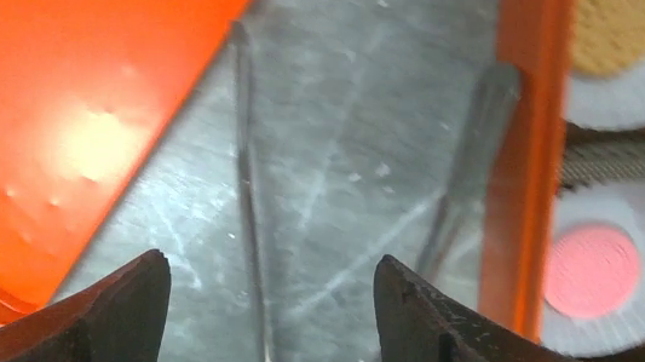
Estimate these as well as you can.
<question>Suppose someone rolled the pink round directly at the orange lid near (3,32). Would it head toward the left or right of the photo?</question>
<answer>Left</answer>
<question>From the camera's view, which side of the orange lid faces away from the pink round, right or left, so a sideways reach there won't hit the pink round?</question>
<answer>Left</answer>
